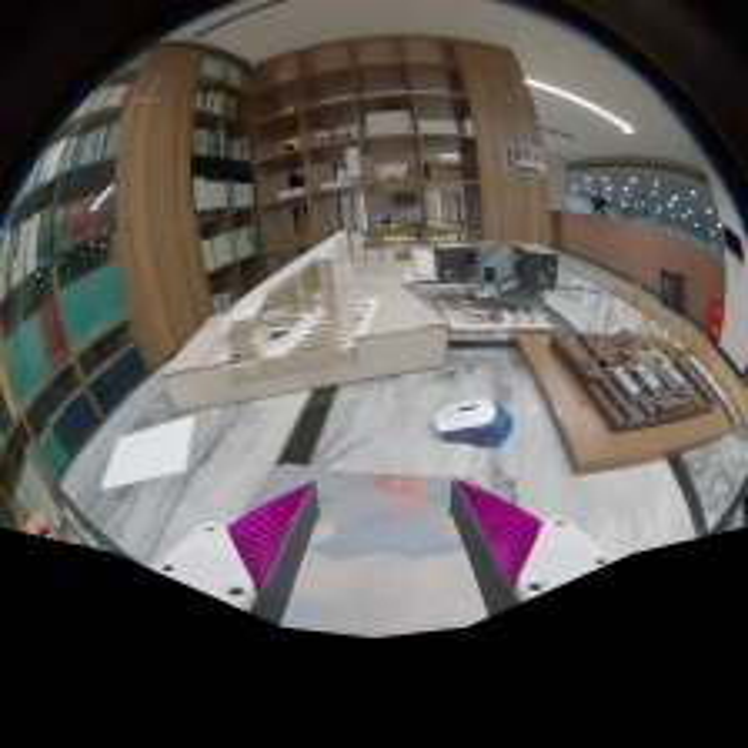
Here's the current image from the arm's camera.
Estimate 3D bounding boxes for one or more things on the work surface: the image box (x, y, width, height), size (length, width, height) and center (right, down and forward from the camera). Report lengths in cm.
1. blue and white mouse: [434, 401, 80, 46]; [10.7, 4.9, 3.2]; [13.7, 6.7, 37.3] cm

